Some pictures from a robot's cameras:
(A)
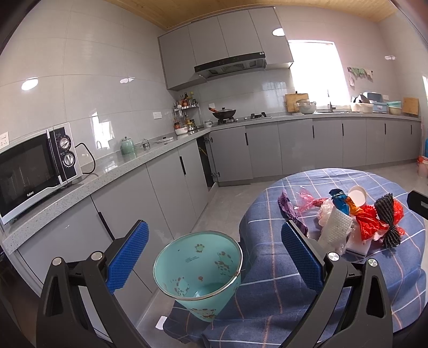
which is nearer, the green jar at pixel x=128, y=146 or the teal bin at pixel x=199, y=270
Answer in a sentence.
The nearer one is the teal bin.

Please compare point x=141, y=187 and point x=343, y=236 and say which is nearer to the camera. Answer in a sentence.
The closer one is point x=343, y=236.

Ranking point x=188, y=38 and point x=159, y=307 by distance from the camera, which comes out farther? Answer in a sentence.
Point x=188, y=38 is further away.

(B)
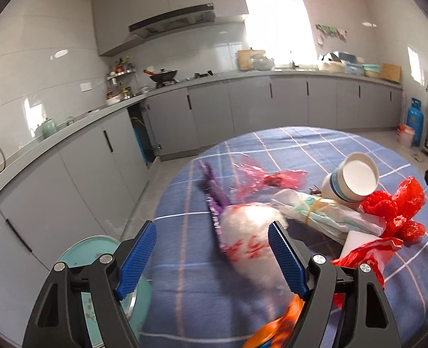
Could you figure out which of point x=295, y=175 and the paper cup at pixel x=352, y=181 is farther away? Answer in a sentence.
Point x=295, y=175 is farther.

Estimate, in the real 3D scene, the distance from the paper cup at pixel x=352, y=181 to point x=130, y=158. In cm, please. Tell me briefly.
Roughly 135.8 centimetres.

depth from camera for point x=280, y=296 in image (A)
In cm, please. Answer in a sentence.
It's roughly 22.6 centimetres from the lens.

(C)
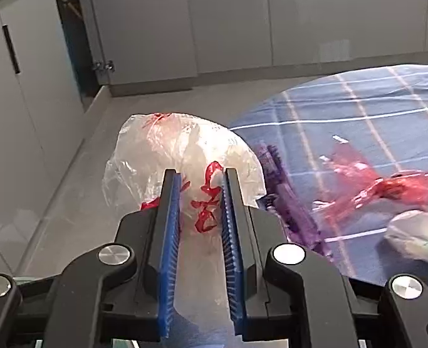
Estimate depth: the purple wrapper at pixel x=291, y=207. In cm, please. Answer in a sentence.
It's about 33.3 centimetres away.

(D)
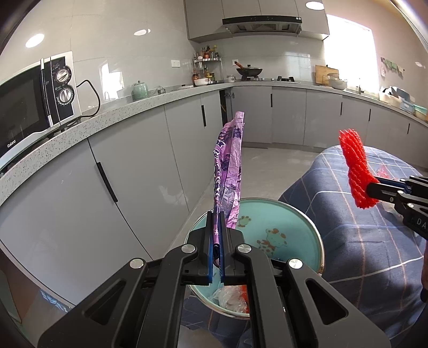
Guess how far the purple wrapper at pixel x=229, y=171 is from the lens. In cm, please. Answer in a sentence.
It's 17.2 centimetres away.

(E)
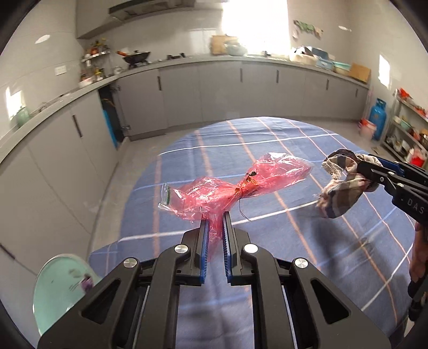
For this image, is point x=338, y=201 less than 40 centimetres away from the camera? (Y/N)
Y

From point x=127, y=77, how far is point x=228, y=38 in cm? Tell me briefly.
Around 129.0 centimetres.

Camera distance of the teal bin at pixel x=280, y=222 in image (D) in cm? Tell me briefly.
Estimated at 30.2 centimetres.

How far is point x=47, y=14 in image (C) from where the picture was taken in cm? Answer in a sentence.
It's roughly 119.3 centimetres from the lens.

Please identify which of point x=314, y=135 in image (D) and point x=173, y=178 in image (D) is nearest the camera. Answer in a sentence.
Point x=173, y=178 in image (D) is the nearer one.

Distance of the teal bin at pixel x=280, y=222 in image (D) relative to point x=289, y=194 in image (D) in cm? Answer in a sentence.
That's roughly 14.6 centimetres.

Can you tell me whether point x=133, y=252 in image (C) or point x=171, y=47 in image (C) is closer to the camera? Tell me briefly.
Point x=133, y=252 in image (C), I think.

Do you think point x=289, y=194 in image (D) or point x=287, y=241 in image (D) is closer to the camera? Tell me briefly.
Point x=287, y=241 in image (D), by the look of it.

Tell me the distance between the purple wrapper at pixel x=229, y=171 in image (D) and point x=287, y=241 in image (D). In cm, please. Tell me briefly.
23.5 centimetres or so.

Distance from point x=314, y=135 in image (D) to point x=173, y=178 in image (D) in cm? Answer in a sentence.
My estimate is 163.9 centimetres.

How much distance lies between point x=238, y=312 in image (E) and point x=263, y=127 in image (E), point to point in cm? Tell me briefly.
Looks like 40.2 centimetres.

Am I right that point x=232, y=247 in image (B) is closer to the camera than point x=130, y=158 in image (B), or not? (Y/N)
Y

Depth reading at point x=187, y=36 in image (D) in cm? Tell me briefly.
156.4 centimetres or so.

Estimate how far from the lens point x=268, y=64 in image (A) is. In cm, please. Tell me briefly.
Roughly 168.3 centimetres from the viewpoint.

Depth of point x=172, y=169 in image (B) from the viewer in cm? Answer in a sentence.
It's about 177.3 centimetres away.

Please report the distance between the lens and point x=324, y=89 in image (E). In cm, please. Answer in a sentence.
I'd estimate 163.5 centimetres.

